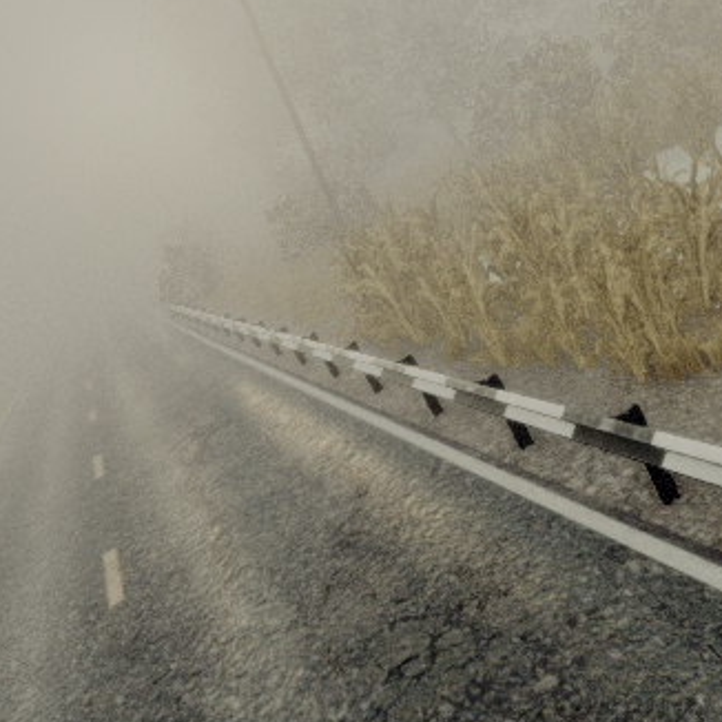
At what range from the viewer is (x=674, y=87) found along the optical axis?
1339 centimetres

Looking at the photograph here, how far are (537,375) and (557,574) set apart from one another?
385cm

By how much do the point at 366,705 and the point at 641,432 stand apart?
2.59m

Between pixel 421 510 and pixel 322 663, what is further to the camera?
pixel 421 510

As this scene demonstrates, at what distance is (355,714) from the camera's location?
4736 millimetres

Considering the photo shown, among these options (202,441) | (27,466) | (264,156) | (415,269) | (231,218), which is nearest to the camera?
(415,269)

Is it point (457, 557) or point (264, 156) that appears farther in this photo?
point (264, 156)

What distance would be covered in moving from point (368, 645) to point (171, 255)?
29.4 m

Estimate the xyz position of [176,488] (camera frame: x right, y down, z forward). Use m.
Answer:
(-2.63, 1.89, 10.98)

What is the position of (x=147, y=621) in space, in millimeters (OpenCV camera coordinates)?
(-2106, 2656, 7605)

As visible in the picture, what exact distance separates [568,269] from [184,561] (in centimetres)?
584

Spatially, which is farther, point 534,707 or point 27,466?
point 27,466

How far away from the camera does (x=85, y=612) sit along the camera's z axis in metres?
8.67

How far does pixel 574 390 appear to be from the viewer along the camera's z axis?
7.57m

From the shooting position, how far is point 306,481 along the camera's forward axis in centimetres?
872

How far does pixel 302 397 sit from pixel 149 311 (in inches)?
1237

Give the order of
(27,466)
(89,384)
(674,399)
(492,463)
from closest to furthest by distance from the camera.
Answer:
(674,399) < (492,463) < (27,466) < (89,384)

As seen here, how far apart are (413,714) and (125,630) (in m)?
4.24

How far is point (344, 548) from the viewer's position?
6809 mm

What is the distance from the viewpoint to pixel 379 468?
8032 mm

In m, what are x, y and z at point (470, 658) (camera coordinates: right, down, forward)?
(0.74, 1.98, 4.62)

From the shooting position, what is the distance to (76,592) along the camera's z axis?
369 inches

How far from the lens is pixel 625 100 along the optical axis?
15438 millimetres
